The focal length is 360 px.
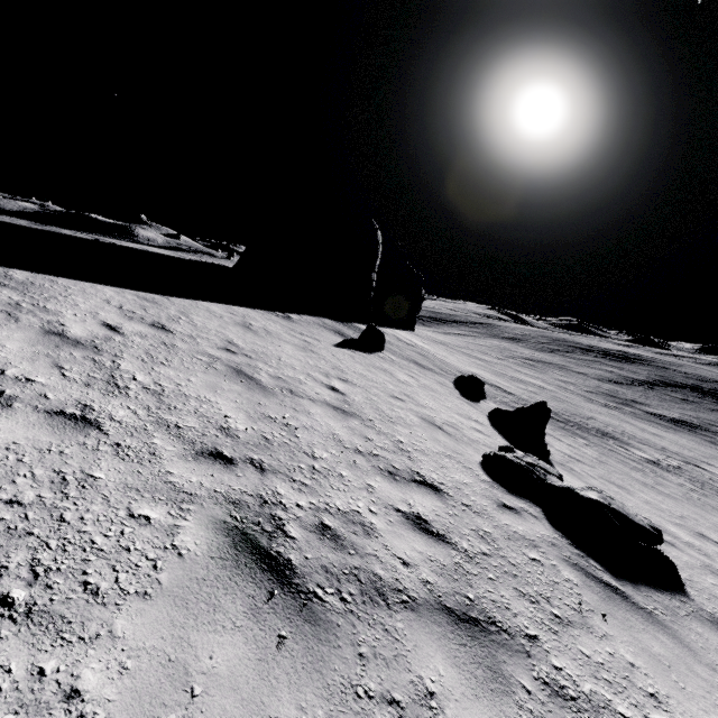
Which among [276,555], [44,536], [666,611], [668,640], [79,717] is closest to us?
[79,717]

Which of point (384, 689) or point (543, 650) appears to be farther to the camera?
point (543, 650)

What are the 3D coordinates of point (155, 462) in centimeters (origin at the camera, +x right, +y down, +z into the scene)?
(-188, 96, 331)

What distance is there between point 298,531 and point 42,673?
1789 millimetres

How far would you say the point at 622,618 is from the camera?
3.78 meters

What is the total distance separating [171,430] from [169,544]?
1639 mm

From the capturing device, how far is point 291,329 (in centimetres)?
1251

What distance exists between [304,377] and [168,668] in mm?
6018

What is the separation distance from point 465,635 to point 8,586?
2.97 meters

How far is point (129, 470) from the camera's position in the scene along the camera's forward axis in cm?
308

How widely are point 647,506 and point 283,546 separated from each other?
393 inches

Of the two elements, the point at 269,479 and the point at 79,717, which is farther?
the point at 269,479

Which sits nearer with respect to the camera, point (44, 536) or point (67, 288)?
point (44, 536)

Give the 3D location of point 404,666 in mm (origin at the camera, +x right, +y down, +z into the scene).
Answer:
(296, 2005, 2338)

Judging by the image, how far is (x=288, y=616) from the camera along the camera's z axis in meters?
2.37

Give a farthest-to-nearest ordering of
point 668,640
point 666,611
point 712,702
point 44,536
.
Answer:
point 666,611 → point 668,640 → point 712,702 → point 44,536

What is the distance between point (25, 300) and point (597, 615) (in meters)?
8.90

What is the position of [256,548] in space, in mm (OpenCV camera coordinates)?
(-803, 1479, 2809)

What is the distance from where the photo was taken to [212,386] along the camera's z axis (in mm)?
5469

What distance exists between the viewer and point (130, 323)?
6.77 metres

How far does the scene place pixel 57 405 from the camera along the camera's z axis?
356 centimetres

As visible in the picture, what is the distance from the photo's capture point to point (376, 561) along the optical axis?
3182 millimetres

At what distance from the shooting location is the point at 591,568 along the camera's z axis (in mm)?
4574
